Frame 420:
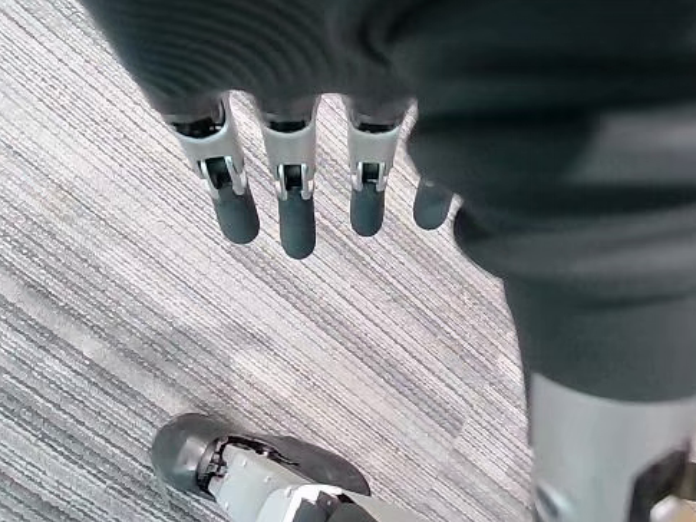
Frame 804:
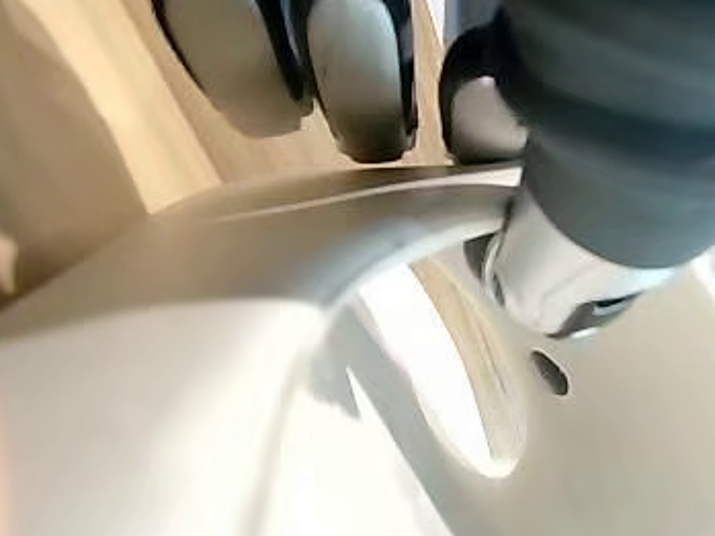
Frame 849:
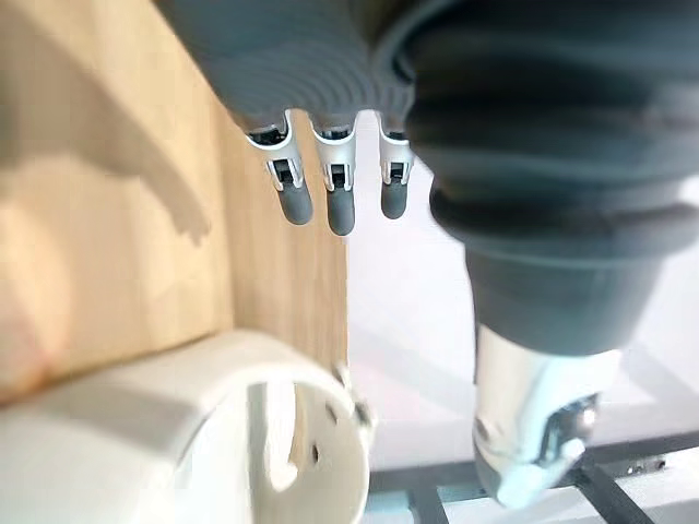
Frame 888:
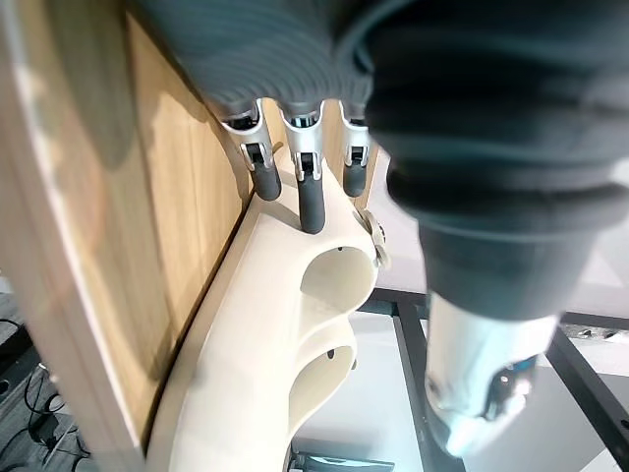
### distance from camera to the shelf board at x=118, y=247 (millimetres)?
42 millimeters

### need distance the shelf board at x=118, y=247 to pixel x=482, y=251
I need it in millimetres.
59 millimeters

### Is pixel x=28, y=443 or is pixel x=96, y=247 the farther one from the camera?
Pixel x=28, y=443

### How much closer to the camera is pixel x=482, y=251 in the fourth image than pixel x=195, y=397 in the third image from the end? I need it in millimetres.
29 millimeters

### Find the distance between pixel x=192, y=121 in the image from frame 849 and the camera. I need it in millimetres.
131 millimeters

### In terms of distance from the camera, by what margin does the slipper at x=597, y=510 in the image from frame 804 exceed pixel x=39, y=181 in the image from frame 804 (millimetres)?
40 millimeters

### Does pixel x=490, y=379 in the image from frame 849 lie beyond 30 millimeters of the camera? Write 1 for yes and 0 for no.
1

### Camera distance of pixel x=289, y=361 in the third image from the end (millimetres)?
87 millimeters

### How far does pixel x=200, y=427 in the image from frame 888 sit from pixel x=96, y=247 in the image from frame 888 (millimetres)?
44 millimeters

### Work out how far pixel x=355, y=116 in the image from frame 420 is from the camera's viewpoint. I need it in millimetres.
136 millimeters

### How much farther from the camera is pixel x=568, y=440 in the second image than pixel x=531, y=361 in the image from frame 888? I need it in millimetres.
83 millimeters

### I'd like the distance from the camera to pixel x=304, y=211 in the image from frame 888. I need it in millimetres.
128 millimeters

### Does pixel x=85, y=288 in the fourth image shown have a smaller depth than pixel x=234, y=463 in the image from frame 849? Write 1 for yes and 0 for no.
1

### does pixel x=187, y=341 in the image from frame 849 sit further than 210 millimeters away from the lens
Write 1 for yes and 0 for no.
0

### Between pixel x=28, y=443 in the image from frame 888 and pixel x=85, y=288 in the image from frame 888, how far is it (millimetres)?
1375 millimeters

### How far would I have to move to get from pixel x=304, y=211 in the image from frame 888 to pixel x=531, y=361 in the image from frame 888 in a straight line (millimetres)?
92 millimeters

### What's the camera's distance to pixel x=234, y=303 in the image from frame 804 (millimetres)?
87 millimeters

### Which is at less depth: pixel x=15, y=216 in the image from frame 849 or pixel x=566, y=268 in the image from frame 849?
Pixel x=566, y=268 in the image from frame 849

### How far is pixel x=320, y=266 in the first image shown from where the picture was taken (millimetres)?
423 millimeters

